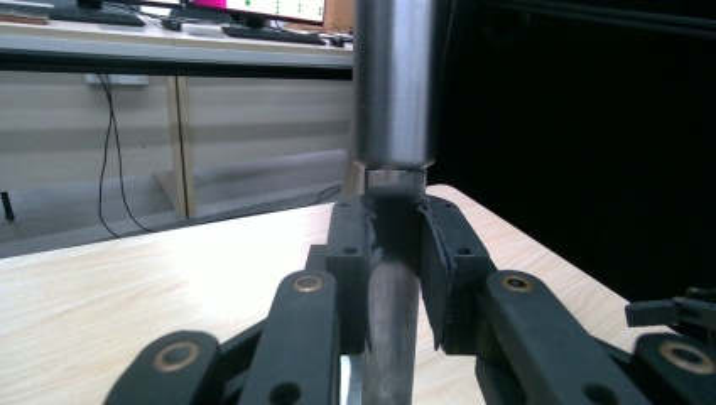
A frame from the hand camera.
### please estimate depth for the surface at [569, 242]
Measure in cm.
129.0 centimeters

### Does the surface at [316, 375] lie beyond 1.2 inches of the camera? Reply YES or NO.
YES

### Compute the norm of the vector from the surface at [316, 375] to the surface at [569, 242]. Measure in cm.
145.6 centimeters

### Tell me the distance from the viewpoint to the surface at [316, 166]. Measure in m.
2.299 meters

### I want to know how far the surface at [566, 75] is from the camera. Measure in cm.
121.0 centimeters

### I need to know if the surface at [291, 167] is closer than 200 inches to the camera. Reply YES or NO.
YES

